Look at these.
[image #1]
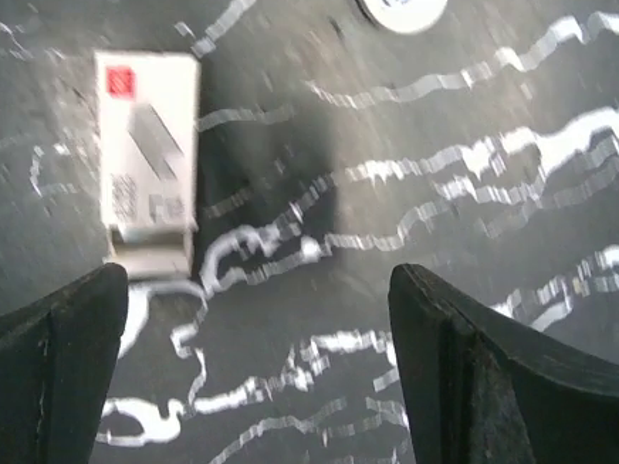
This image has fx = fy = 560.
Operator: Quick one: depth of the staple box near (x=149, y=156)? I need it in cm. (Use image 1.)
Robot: 17.2 cm
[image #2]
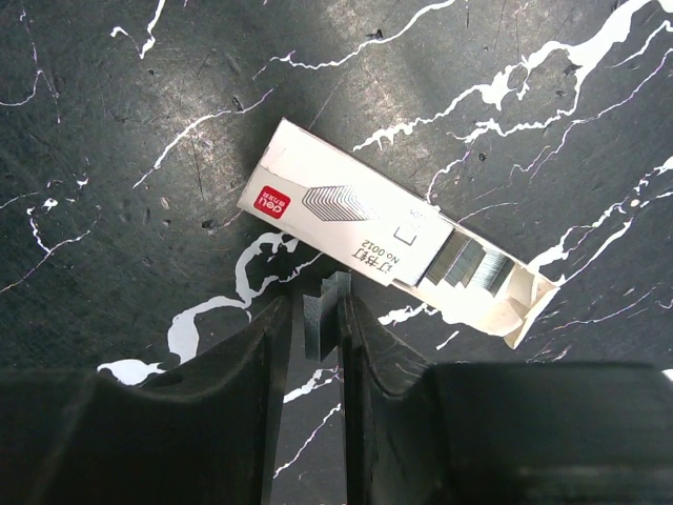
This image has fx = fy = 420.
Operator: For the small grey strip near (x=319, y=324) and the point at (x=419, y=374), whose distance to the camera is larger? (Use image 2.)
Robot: the small grey strip near (x=319, y=324)
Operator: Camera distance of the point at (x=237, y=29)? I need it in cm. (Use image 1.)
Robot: 18.1 cm
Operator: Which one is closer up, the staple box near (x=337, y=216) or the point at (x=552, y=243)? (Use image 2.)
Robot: the staple box near (x=337, y=216)
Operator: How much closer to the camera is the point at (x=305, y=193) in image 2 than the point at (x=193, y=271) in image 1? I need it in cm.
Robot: 8.7 cm
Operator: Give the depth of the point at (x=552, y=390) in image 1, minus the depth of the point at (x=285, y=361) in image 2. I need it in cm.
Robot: -8.2 cm
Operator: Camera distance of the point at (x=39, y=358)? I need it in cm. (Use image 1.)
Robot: 9.1 cm
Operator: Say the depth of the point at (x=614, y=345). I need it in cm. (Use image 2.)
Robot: 17.3 cm
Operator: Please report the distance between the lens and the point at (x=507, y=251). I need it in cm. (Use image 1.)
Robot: 21.7 cm
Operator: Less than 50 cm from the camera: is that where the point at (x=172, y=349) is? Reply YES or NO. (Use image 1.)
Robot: YES
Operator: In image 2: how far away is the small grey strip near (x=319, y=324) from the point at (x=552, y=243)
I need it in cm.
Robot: 9.1 cm
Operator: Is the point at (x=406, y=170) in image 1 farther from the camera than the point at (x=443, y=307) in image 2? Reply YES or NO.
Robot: YES
